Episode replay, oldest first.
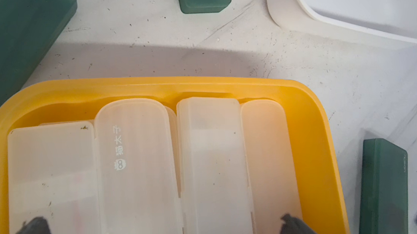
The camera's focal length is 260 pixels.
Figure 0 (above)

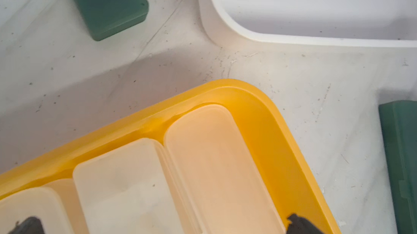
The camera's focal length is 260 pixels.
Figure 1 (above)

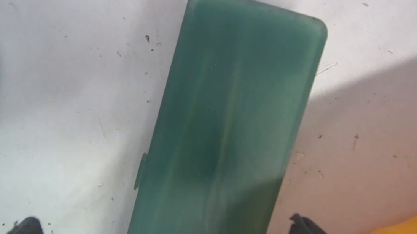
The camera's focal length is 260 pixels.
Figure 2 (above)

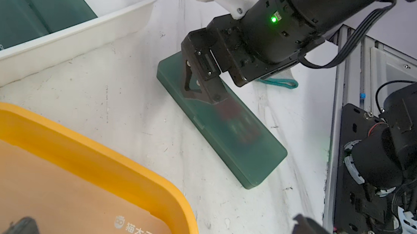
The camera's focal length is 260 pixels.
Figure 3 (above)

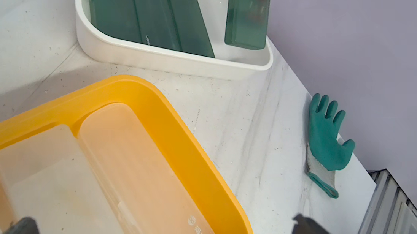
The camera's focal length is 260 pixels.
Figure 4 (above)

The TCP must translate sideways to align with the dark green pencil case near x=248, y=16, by 12.5 cm to the right.
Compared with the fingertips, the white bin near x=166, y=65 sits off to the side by 0.6 cm to the left.
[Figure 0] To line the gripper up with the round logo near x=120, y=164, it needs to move 4.5 cm to the left.
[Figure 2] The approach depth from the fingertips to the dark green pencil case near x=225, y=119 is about 4.3 cm.
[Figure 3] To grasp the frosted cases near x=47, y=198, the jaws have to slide left.
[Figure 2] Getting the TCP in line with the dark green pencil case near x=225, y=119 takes 2.7 cm to the right and 1.8 cm up.
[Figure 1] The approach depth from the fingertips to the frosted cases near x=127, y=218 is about 7.2 cm.
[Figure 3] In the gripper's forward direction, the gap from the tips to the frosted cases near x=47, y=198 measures 11.0 cm.
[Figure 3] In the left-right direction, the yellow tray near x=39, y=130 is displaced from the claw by 12.4 cm to the left.
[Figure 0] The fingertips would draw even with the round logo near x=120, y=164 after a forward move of 11.5 cm.
